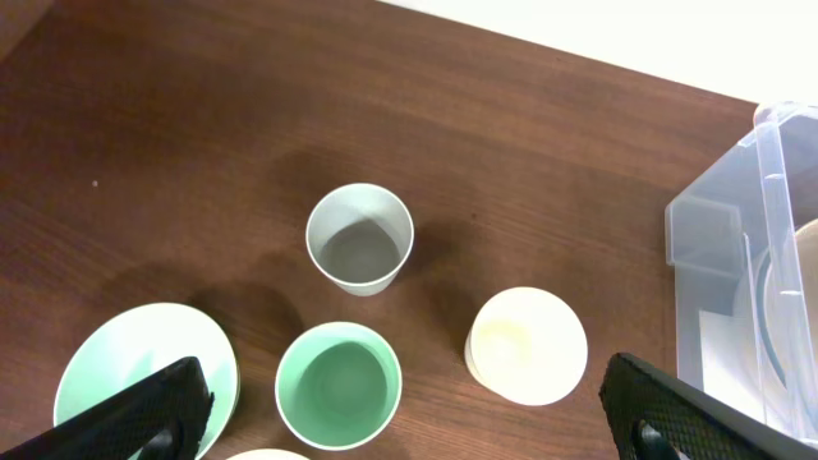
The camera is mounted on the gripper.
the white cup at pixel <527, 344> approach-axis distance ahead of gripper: 19.9 cm.
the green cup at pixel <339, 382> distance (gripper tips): 25.9 cm.
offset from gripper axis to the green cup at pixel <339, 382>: 5.7 cm to the left, 18.3 cm down.
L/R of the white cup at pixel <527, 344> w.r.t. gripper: Right.
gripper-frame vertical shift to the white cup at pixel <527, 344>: 16.6 cm down.
